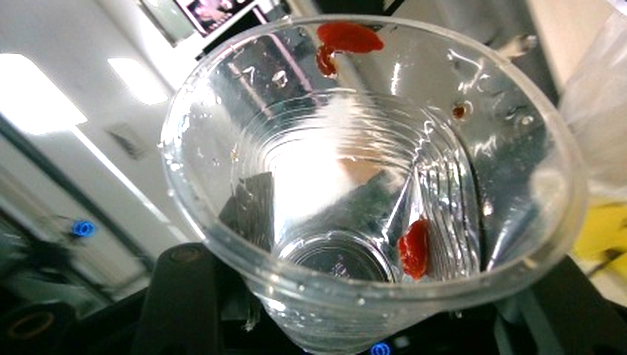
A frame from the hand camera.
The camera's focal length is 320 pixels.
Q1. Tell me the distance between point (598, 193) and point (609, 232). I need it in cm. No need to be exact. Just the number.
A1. 3

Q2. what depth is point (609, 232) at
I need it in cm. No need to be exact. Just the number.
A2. 21

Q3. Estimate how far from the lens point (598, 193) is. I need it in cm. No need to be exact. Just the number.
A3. 20

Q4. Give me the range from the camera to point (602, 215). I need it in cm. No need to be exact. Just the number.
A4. 21

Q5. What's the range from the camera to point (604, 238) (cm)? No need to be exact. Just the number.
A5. 22

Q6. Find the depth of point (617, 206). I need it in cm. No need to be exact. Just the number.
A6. 21

